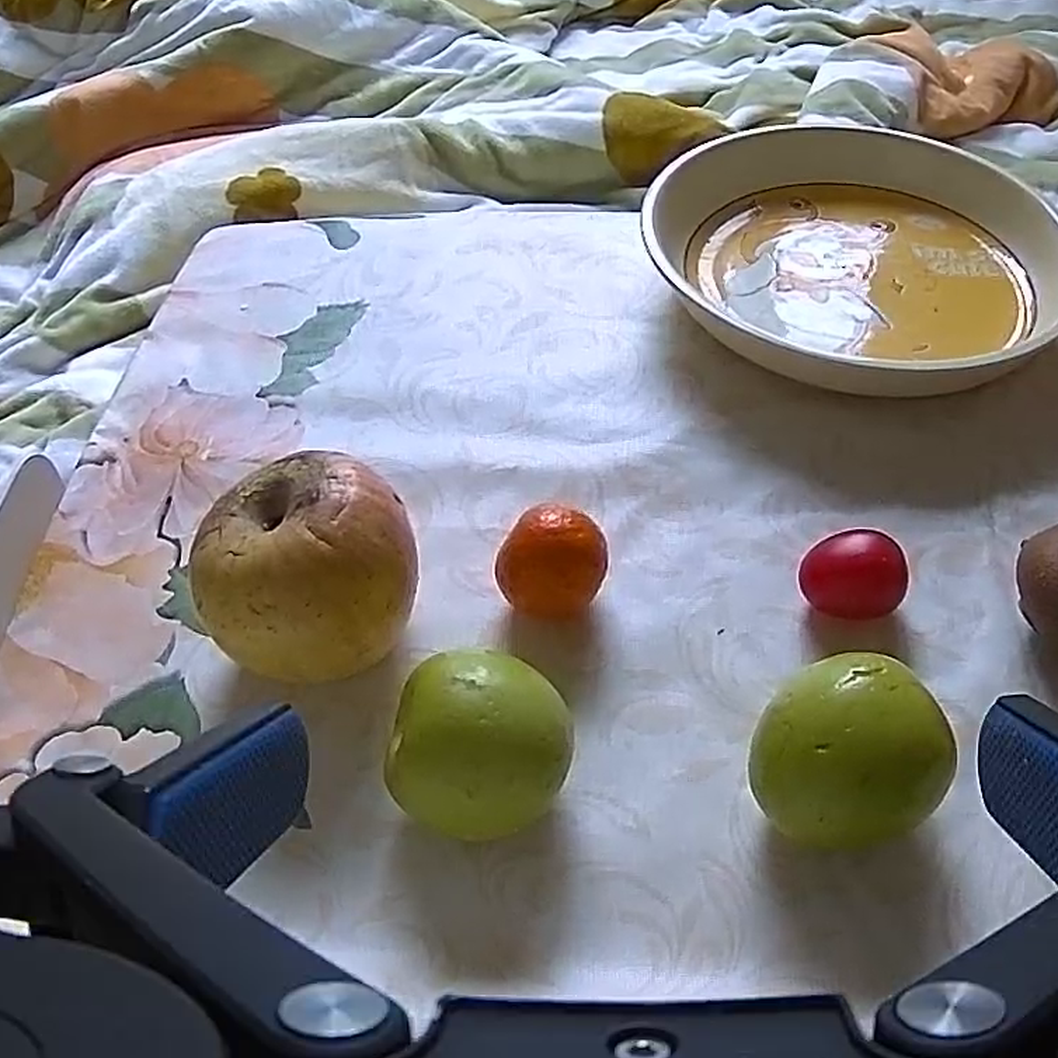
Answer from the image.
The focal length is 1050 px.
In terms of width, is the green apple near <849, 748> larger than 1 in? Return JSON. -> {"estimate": true}
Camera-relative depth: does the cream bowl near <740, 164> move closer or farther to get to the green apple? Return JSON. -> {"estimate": "closer"}
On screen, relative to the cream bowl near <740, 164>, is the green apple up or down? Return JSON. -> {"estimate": "down"}
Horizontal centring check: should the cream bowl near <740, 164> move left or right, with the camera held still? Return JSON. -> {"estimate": "left"}
